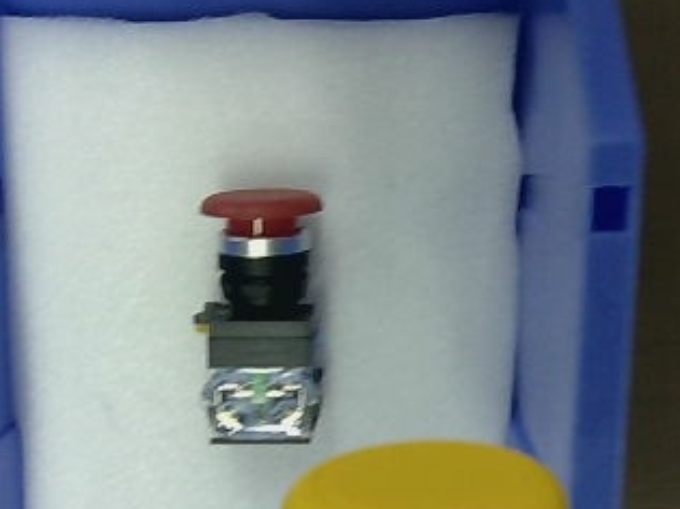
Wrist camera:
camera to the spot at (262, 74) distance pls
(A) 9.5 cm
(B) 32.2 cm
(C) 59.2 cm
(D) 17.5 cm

B

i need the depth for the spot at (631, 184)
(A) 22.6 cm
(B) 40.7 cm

A

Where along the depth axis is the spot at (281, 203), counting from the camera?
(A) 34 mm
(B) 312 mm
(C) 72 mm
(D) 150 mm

B

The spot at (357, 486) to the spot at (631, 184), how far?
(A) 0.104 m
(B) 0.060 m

A

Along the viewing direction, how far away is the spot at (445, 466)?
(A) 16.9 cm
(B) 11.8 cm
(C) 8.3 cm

A

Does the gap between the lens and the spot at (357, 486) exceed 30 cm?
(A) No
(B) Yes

A

